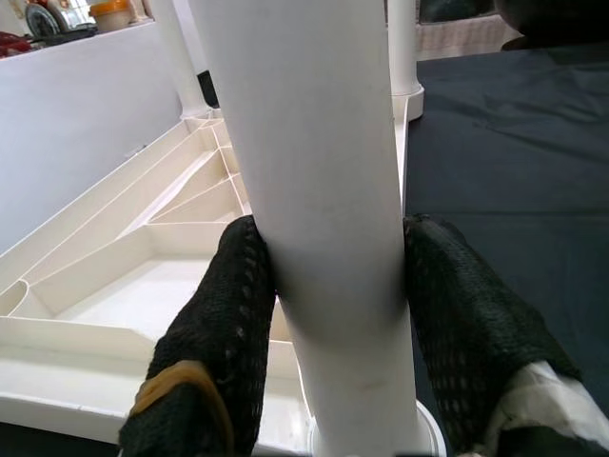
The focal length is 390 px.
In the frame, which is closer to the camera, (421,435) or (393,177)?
(393,177)

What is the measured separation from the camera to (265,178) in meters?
0.077

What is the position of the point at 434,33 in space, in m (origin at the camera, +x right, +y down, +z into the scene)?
(0.358, -0.530, 1.088)

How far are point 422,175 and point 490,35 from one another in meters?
0.881

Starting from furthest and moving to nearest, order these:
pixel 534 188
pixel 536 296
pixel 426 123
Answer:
1. pixel 426 123
2. pixel 534 188
3. pixel 536 296

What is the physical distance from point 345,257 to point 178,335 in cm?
3.6

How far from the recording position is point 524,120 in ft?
1.502

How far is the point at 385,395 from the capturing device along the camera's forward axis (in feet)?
0.332

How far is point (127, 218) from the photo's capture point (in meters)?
0.407

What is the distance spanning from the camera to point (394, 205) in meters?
0.083

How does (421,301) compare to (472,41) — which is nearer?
(421,301)

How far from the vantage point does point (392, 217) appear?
8.3 centimetres

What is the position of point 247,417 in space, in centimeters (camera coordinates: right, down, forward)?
(-1.0, 3.2, 6.5)

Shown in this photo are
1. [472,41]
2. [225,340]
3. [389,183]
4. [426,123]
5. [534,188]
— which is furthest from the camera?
[472,41]

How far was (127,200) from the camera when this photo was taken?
42.1 cm

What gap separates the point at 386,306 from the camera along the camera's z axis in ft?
0.293

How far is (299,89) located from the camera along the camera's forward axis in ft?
0.222

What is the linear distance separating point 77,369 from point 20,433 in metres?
0.040

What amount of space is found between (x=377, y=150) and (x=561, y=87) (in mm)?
582

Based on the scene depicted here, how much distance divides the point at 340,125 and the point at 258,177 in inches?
0.77

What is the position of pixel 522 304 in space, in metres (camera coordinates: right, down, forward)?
(0.034, 0.013, 0.061)

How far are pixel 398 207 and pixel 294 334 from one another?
4.2cm
